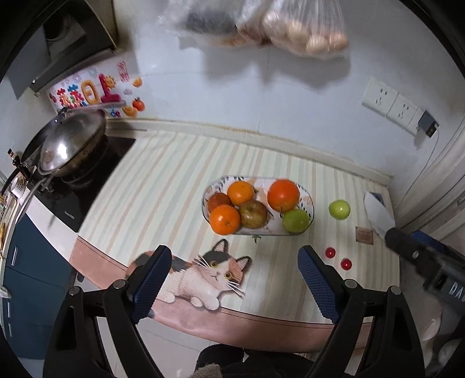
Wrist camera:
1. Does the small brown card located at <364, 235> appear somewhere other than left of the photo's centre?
yes
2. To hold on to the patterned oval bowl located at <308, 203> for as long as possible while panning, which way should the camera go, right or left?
right
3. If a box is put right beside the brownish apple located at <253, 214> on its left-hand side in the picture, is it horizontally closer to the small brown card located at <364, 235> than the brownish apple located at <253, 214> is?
no
